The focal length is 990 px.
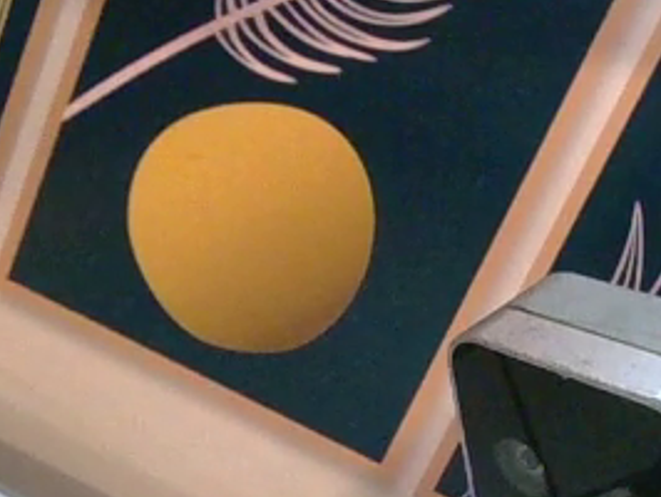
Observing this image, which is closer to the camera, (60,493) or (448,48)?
(448,48)

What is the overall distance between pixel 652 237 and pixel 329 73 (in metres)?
0.238

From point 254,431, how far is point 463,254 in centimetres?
20.0

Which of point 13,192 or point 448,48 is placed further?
point 13,192

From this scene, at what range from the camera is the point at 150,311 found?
2.346 ft

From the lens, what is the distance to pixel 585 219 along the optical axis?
0.647 m

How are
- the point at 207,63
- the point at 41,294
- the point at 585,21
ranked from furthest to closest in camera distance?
the point at 41,294, the point at 207,63, the point at 585,21

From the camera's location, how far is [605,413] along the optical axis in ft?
0.434

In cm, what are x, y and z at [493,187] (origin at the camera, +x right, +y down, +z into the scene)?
(10.8, -4.0, 65.5)

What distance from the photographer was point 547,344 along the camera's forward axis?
14.1cm

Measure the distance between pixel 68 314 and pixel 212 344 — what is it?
0.366ft

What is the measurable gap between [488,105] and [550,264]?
0.371 ft

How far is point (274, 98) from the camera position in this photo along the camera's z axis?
2.206 feet

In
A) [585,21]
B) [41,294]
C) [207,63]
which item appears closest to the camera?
[585,21]

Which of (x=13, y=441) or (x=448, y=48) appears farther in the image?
(x=13, y=441)

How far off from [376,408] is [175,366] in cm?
15.1

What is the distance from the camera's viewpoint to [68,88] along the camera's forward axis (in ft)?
2.290

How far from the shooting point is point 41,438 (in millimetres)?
746

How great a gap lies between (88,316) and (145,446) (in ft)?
0.346

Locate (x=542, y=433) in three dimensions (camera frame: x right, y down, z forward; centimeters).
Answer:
(3.2, 2.8, 14.4)

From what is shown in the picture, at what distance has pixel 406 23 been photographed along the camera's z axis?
648mm

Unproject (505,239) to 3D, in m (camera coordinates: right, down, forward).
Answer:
(0.117, -0.005, 0.659)

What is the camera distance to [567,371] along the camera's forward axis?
0.135 metres
